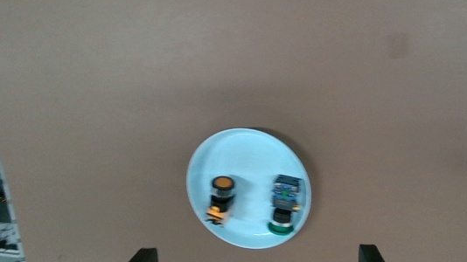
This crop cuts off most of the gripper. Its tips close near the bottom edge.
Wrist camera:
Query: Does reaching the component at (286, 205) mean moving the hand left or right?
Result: Right
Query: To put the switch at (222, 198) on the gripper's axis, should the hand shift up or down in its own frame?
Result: Down
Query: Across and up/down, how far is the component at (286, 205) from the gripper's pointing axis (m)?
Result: Right 0.015 metres / down 0.072 metres
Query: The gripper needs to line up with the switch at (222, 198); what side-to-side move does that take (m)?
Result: Left 0.075 metres
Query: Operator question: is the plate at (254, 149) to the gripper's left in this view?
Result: Yes
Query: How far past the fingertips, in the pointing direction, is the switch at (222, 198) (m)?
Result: About 0.311 metres
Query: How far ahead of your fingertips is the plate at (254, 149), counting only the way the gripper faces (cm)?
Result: About 32.4 centimetres
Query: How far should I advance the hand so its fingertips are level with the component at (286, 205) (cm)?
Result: About 29.3 centimetres
